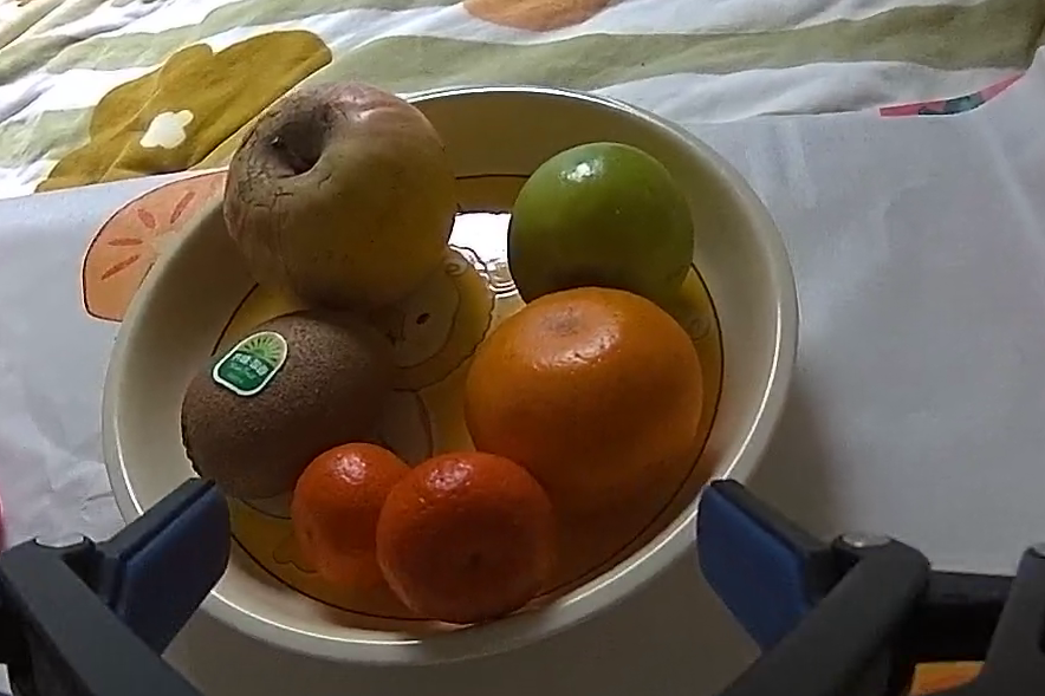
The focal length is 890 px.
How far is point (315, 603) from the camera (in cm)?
22.1
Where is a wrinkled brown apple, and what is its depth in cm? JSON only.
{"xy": [337, 200], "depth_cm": 24.7}
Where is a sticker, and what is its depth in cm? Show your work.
Pixel: (245, 371)
Edge pixels: (227, 388), (279, 335)
Size in the image = √((279 − 227)² + (388 − 335)²) = 74 px
Physical size ≈ 2.1 cm
Distance = focal length × physical size / size in the image = 890 × 2.1 / 74 = 25.3 cm
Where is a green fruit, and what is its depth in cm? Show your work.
Pixel: (599, 216)
Edge pixels: (509, 222), (691, 221)
Size in the image = √((691 − 509)² + (222 − 221)²) = 182 px
Physical size ≈ 5.2 cm
Distance = focal length × physical size / size in the image = 890 × 5.2 / 182 = 25.4 cm
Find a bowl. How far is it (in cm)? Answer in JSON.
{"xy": [199, 297], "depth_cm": 29.5}
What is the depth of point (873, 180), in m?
0.287
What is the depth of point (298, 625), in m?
0.192
